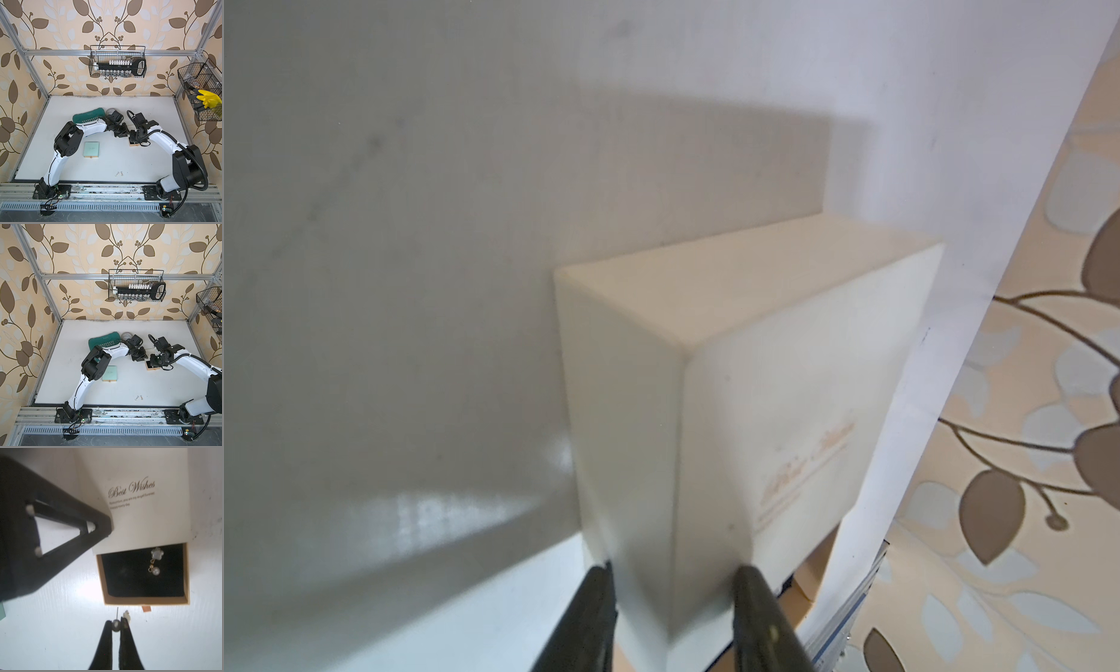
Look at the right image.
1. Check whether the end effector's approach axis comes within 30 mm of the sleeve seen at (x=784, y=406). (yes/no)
no
